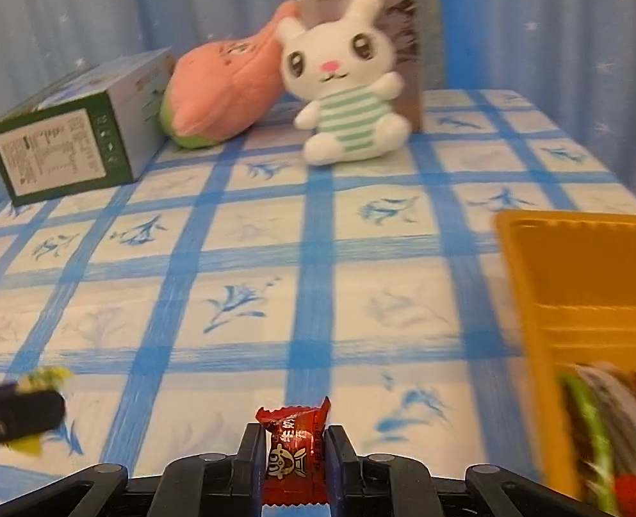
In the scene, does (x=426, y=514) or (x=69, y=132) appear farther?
(x=69, y=132)

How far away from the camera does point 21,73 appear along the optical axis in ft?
3.075

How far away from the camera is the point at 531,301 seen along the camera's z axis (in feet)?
0.785

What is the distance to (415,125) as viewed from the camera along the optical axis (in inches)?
22.59

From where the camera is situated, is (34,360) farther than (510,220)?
Yes

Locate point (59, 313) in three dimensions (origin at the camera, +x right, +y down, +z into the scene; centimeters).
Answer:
(-22.6, 4.3, 37.8)

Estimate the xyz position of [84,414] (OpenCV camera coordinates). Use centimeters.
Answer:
(-16.0, 10.3, 28.8)

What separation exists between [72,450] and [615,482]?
32.0 centimetres

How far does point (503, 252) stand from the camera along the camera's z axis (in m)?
0.278

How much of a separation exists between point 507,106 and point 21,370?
27.05 inches

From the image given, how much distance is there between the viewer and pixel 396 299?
0.346m

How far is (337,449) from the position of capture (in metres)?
0.110

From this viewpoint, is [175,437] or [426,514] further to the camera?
[175,437]

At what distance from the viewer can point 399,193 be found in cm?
45.9

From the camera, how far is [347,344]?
317 millimetres

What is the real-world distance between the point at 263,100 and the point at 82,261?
0.306 m

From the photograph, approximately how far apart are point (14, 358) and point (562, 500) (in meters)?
0.404
